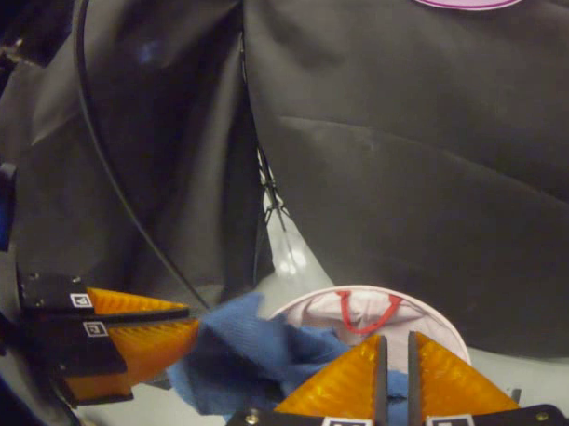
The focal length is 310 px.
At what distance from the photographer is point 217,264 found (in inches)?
35.00

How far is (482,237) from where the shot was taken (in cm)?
46.0

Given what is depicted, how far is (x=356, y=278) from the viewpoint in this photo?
32.31 inches

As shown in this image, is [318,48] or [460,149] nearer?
[460,149]

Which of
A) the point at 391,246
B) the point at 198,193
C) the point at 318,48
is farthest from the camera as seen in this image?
the point at 198,193

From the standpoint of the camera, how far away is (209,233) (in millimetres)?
833

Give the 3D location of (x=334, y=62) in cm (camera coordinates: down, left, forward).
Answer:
(-33.5, -7.4, 51.4)

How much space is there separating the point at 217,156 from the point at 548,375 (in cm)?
113.7

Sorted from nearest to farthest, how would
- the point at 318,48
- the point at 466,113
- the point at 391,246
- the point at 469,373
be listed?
the point at 469,373 → the point at 466,113 → the point at 318,48 → the point at 391,246

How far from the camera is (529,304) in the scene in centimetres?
44.4

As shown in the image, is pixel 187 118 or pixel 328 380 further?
pixel 187 118

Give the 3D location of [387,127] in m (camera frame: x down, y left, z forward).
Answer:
(-0.181, -0.181, 0.501)

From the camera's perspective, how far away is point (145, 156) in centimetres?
67.6

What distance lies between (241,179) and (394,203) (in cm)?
42.6

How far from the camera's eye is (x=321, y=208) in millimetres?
750

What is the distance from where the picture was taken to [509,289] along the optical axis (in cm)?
46.6

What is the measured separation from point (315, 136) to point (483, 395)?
62.8cm

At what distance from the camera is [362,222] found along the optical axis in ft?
2.199

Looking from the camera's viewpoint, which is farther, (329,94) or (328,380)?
(329,94)

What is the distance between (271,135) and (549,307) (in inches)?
31.80

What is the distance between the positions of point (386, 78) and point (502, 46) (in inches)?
8.46

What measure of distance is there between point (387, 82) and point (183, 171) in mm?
543

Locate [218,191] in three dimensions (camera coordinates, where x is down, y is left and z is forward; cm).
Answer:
(-6.3, 17.8, 77.4)
